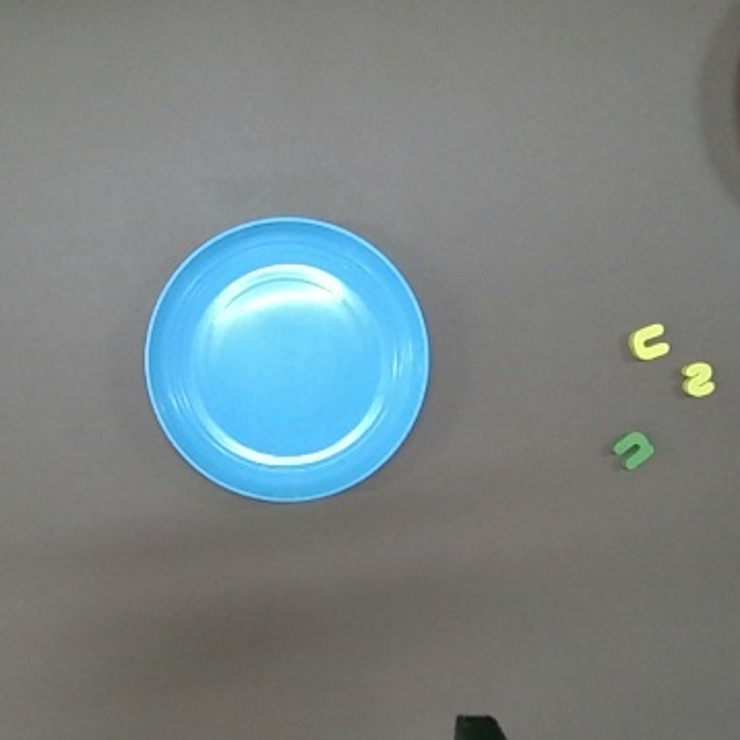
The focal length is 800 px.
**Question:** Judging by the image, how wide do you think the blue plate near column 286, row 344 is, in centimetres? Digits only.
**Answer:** 19.6

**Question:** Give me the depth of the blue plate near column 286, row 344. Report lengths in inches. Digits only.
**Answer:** 22.6

